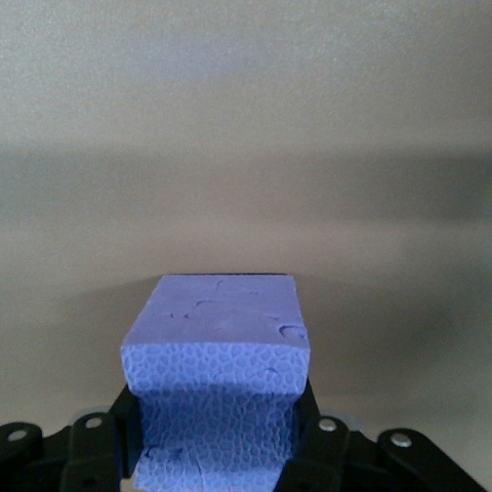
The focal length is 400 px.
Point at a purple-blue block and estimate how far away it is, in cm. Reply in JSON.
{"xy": [216, 345], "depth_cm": 12.3}
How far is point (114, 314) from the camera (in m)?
0.181
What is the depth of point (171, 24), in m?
0.143
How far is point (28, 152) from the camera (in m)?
0.155
